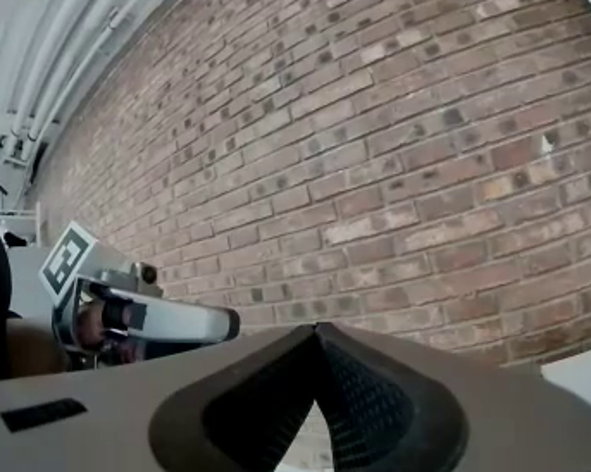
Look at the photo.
[request] In this image, which is closer: the point at (223, 238) or the point at (486, 288)?
[reply] point at (486, 288)
[request] Determine whether the point at (500, 123) is located at a distance greater than 80 cm from the camera.
[reply] No
[request] How much farther into the scene does the point at (250, 198) lie than the point at (362, 245) (centimetres)? Leave out the unit.
[reply] 15.4
[request] Kindly provide the distance between the point at (500, 123) and the point at (223, 238). In centimetres, please. Leave out the unit.
[reply] 81.0
[request] Estimate the camera's range to the point at (99, 226). In centimetres, please. Leave out the unit.
[reply] 132.7
[request] what is distance of the point at (111, 109) to the camera
In centimetres, please. Leave out the unit.
[reply] 126.4
